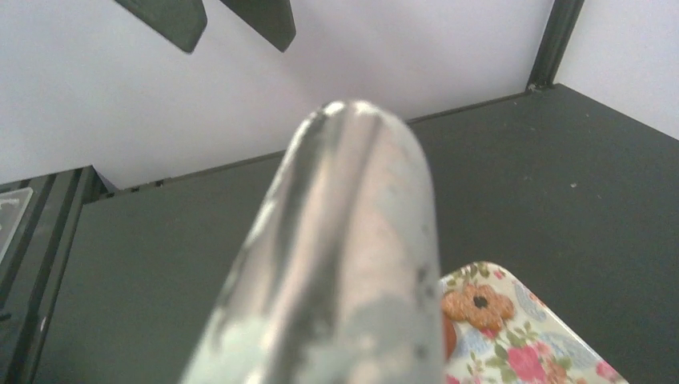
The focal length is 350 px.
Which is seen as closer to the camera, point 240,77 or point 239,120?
point 240,77

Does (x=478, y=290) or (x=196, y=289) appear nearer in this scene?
(x=478, y=290)

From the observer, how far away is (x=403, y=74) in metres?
0.521

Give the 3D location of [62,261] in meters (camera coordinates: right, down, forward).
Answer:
(-0.264, 0.066, 0.331)

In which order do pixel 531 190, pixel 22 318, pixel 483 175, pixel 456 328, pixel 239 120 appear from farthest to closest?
pixel 239 120
pixel 483 175
pixel 531 190
pixel 22 318
pixel 456 328

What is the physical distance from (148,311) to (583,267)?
14.67 inches

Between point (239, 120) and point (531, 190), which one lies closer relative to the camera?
point (531, 190)

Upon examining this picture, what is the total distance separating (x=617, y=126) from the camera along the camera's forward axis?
46.2cm

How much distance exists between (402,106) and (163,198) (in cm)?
37.4

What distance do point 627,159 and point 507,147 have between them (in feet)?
0.441

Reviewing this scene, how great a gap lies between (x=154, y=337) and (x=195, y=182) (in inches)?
7.62

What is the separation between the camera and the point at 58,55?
365 mm

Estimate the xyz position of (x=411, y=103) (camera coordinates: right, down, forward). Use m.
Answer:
(0.123, -0.145, 0.560)

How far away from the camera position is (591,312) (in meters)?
0.267

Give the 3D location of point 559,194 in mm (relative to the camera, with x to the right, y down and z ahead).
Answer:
(240, 1, 368)

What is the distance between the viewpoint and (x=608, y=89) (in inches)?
20.57

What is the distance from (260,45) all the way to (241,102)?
7.9 centimetres

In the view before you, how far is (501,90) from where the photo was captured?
2.005 feet

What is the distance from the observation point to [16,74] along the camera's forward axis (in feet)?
1.191

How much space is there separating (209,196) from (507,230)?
12.47 inches

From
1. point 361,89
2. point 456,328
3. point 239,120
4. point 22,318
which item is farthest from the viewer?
point 361,89

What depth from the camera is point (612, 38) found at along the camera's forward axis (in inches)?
19.59

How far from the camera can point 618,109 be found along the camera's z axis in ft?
1.692
